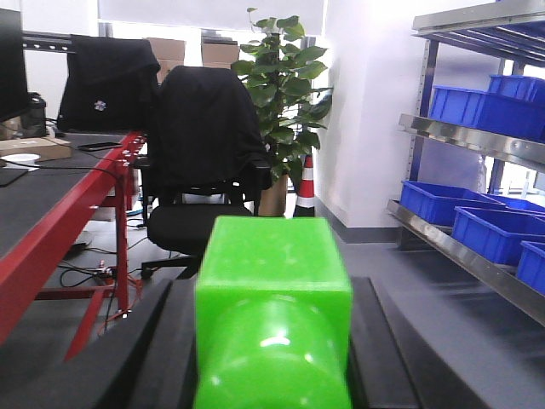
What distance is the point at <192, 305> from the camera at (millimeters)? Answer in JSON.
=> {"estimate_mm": 97}
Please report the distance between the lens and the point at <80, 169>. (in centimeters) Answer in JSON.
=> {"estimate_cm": 132}
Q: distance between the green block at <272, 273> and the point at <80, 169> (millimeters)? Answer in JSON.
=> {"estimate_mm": 1362}
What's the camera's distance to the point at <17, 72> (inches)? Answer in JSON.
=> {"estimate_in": 50}
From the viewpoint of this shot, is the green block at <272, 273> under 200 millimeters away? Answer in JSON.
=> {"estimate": true}
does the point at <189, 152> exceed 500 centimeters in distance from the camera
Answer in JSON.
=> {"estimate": false}
